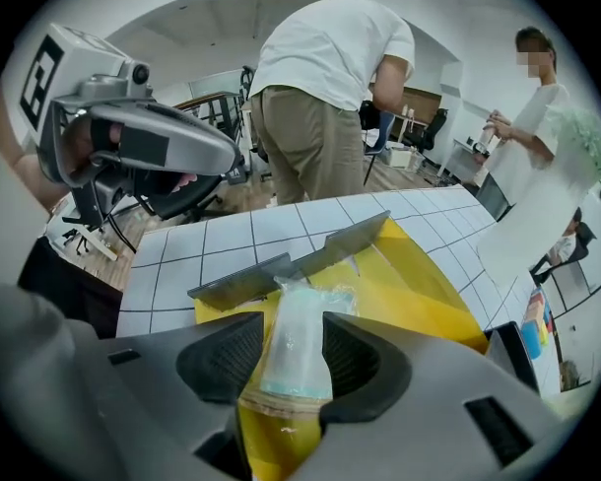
Seen from the camera, which is farther off, the point at [278, 158] or the point at [385, 243]? Tell me briefly.
Probably the point at [278, 158].
Seen from the camera, which is farther off, the point at [208, 192] or the point at [332, 210]? Tell me briefly.
Probably the point at [208, 192].
Seen from the camera, which is farther off, the point at [315, 121] or the point at [338, 227]? Tell me briefly.
Probably the point at [315, 121].
depth from camera for the point at [254, 144]
Give it in cm. Answer in a sentence.
Its depth is about 202.6 centimetres.
If I drew a straight line from the point at [278, 158] to the point at [254, 144], how long would it be (cm)? Answer in a sentence.
I'd say 199.0 centimetres.
